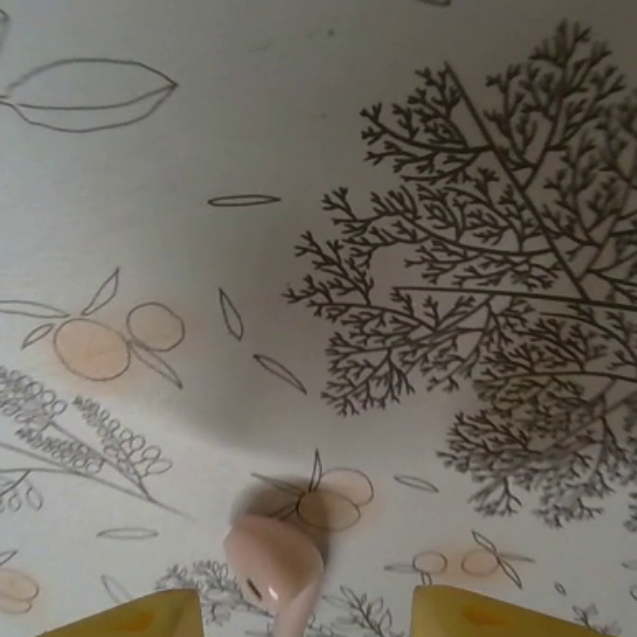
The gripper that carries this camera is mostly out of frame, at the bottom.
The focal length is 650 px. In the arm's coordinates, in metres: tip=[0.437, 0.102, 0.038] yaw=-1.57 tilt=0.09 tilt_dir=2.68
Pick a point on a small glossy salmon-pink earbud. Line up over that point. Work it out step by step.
Small glossy salmon-pink earbud: pixel (278, 565)
Spot straight below the gripper: (309, 529)
Gap right in the image ≈ -0.006 m
Gap up in the image ≈ -0.004 m
Image right, in the arm's axes = (cos(yaw), sin(yaw)) = (cos(-1.57), sin(-1.57)) = (0.001, -1.000)
Image up, in the arm's axes = (-sin(yaw), cos(yaw)) = (1.000, 0.001)
Move = gap right × image right + gap up × image up = -0.006 × (0.001, -1.000) + (-0.004) × (1.000, 0.001) = (-0.004, 0.006) m
New position = tip + move = (0.437, 0.102) + (-0.004, 0.006) = (0.433, 0.108) m
Distance to move = √((-0.004)² + 0.006²) = 0.007 m
Lined up already (within 0.02 m)? 0.007 < 0.02, so yes
